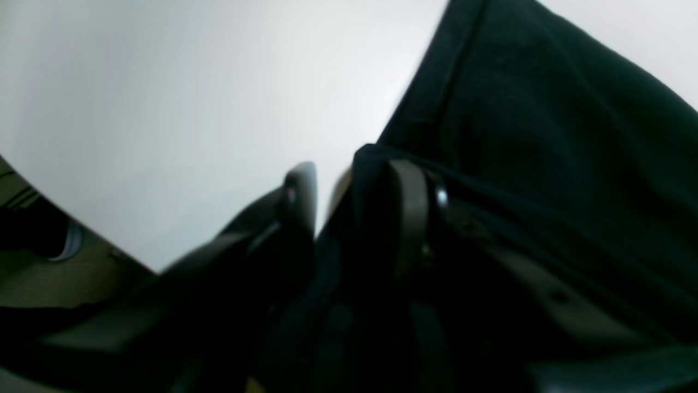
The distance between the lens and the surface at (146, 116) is 0.13 m.
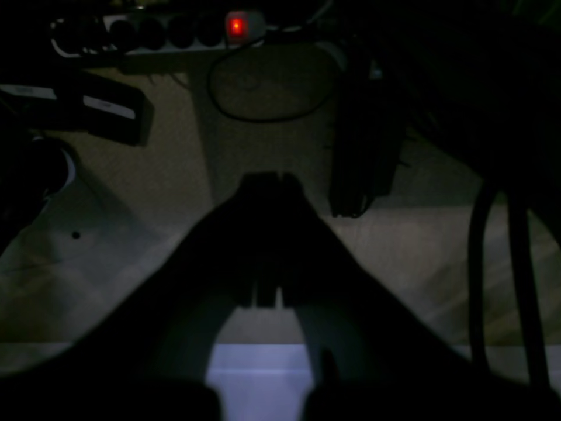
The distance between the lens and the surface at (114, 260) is 0.80 m.
